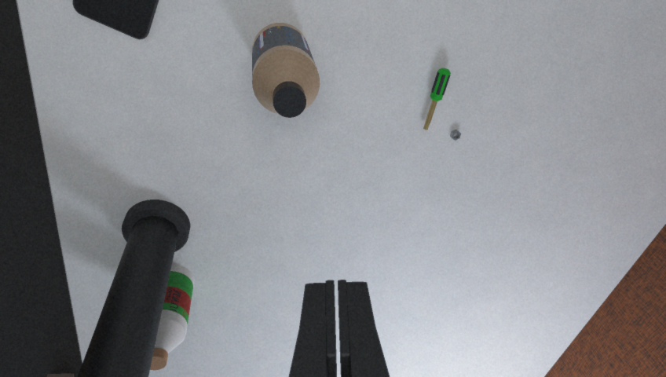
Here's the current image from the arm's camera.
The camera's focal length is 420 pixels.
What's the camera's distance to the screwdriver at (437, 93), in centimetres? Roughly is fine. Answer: 55
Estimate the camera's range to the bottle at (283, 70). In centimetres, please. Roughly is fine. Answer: 39
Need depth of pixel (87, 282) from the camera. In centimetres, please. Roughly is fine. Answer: 66
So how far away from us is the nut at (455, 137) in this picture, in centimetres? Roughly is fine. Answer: 61
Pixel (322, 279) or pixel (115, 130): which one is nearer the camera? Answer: pixel (115, 130)
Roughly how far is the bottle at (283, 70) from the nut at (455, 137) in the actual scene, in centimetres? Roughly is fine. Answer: 31
